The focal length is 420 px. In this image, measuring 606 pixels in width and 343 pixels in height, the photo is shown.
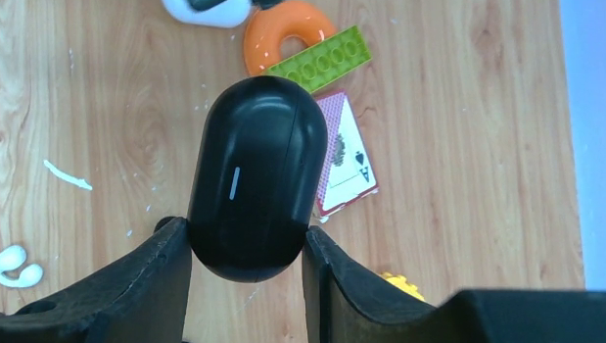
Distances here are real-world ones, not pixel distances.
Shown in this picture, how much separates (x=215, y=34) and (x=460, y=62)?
278 millimetres

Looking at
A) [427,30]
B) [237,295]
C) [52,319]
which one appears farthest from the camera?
[427,30]

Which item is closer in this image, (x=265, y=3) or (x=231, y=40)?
(x=265, y=3)

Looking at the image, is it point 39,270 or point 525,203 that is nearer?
point 39,270

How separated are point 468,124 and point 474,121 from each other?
0.036ft

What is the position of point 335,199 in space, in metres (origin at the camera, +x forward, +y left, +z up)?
(0.344, -0.025, -0.023)

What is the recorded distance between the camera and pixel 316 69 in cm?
33.2

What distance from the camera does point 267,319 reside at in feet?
1.07

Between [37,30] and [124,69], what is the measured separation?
5.7 cm

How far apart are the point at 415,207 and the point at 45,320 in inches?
15.41

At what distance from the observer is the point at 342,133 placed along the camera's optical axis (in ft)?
1.16

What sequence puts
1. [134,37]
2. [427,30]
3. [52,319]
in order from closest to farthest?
[52,319], [134,37], [427,30]

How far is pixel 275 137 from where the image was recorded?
124 mm

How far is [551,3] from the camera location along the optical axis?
570 millimetres

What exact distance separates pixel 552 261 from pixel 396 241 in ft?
0.84

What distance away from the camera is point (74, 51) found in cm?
26.6

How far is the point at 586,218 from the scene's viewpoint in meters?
0.58

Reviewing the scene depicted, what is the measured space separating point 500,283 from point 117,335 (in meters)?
0.49

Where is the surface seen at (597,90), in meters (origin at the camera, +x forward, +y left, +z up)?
(0.563, -0.367, 0.101)

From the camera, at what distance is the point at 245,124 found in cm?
12.2

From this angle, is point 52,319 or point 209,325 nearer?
point 52,319

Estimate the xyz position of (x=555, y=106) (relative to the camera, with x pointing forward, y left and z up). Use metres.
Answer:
(0.559, -0.316, 0.082)

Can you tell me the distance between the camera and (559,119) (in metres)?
0.56
